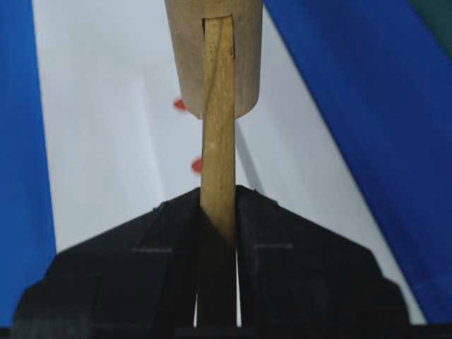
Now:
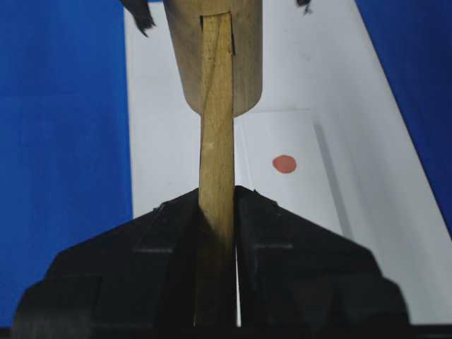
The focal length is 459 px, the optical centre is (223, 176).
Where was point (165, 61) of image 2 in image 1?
[73, 34]
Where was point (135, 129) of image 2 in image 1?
[48, 94]
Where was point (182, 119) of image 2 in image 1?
[92, 80]
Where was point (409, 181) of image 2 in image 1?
[299, 109]
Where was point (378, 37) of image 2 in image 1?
out of view
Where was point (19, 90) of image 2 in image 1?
out of view
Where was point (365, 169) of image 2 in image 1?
[260, 104]
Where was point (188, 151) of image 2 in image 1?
[99, 107]
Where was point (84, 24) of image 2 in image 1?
out of view
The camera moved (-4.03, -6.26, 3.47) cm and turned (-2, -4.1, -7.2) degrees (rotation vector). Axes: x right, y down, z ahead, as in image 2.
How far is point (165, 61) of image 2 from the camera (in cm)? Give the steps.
Match in image 1: (73, 34)
Lens distortion: small
Corrected for the turn = (73, 34) rotated by (2, 4.1, 7.2) degrees = (127, 4)
Shift in y = 4 - 61 = -57 px
Pixels from centre = 4 - 176 = -172 px
Depth = (focal length × move down - pixels from centre × move ahead) / shift = (459 × (-6.26) - (-172) × 3.47) / (-57) = (-2873.34 - (-596.84)) / (-57) = -2276.5 / (-57) = 39.9 cm
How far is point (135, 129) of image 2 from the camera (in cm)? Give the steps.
Match in image 1: (48, 94)
Lens distortion: small
Corrected for the turn = (48, 94) rotated by (2, 4.1, 7.2) degrees = (96, 61)
Shift in y = 61 - 129 = -68 px
Pixels from centre = 61 - 176 = -115 px
Depth = (focal length × move down - pixels from centre × move ahead) / shift = (459 × (-6.26) - (-115) × 3.47) / (-68) = (-2873.34 - (-399.05)) / (-68) = -2474.29 / (-68) = 36.4 cm
